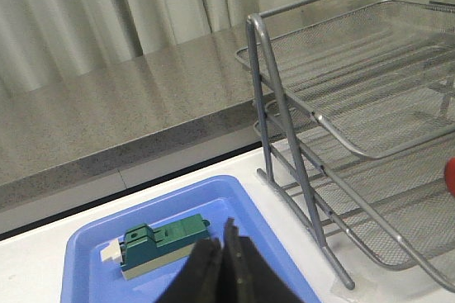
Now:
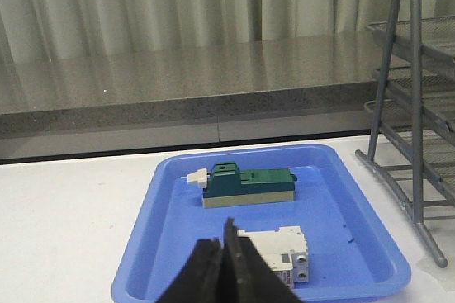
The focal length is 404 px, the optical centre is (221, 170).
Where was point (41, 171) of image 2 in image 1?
out of view
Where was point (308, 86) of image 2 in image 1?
[197, 116]
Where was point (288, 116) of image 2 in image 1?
[187, 148]
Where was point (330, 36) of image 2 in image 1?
[210, 38]
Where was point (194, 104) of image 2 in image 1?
[89, 161]
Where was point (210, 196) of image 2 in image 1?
[129, 268]
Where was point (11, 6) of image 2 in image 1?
out of view
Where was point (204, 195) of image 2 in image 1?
[122, 268]
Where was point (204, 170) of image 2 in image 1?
[116, 242]
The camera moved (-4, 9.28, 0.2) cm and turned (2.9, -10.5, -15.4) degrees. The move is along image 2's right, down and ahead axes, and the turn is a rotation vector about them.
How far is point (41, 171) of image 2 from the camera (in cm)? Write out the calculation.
In image 1: out of view, so can't triangulate
Estimated depth ≈ 70.8 cm
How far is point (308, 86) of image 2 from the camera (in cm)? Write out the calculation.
In image 1: (197, 116)
Lens distortion: small
With the camera's turn undone = (197, 116) rotated by (-2.9, 10.5, 15.4) degrees = (283, 142)
Parallax in y = 142 - 86 = 56 px
Pixels from centre = 142 - 170 = -28 px
Depth = (focal length * move down - pixels from centre * move ahead) / parallax = (404 * 9.28 - (-28) * 0.2) / 56 = (3749.12 - (-5.6)) / 56 = 3754.72 / 56 = 67.0 cm
